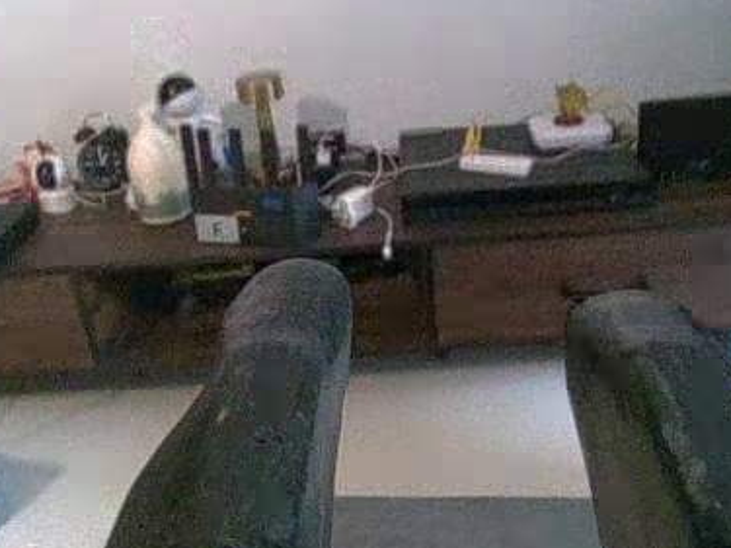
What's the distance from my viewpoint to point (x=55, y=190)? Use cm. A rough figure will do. 138 cm
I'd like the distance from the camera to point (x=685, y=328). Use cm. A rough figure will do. 8 cm
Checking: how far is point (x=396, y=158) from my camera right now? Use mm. 1408 mm
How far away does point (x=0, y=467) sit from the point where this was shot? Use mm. 1333 mm
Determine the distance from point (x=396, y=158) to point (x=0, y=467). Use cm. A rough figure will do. 84 cm
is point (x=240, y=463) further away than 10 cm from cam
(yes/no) no
